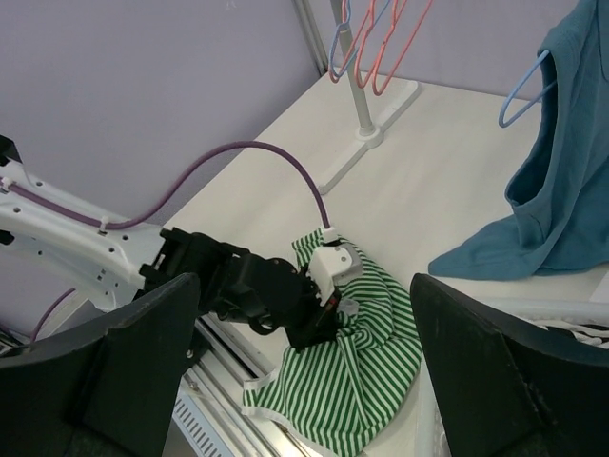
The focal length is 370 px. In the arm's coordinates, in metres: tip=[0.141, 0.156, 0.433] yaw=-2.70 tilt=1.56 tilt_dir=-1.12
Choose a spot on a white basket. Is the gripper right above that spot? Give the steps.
White basket: at (430, 443)
Where the gripper would land: (412, 437)
Error right in the picture: about 0.017 m
Error up in the picture: about -0.006 m
Picture right, in the arm's axes = (cos(yaw), sin(yaw)) = (cos(-2.70), sin(-2.70)) = (-0.904, -0.427)
Picture up, in the arm's axes = (-sin(yaw), cos(yaw)) = (0.427, -0.904)
Move = error right * picture right + error up * picture up = 0.017 * (-0.904, -0.427) + (-0.006) * (0.427, -0.904) = (-0.018, -0.002) m
Target = tip + move = (0.141, 0.156) + (-0.018, -0.002) = (0.123, 0.154) m
Length of the move = sqrt((-0.018)^2 + (-0.002)^2) = 0.018 m
Lined up (within 0.02 m)? 0.018 < 0.02, so yes
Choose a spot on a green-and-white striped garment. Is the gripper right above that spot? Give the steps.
Green-and-white striped garment: at (335, 392)
Where the gripper would land: (412, 437)
Error right in the picture: about -0.099 m
Error up in the picture: about 0.072 m
Picture right, in the arm's axes = (cos(yaw), sin(yaw)) = (cos(-2.70), sin(-2.70)) = (-0.904, -0.427)
Picture up, in the arm's axes = (-sin(yaw), cos(yaw)) = (0.427, -0.904)
Move = error right * picture right + error up * picture up = -0.099 * (-0.904, -0.427) + 0.072 * (0.427, -0.904) = (0.120, -0.023) m
Target = tip + move = (0.141, 0.156) + (0.120, -0.023) = (0.261, 0.133) m
Length of the move = sqrt(0.120^2 + (-0.023)^2) = 0.122 m
Lined up (within 0.02 m)? 0.122 >= 0.02, so no
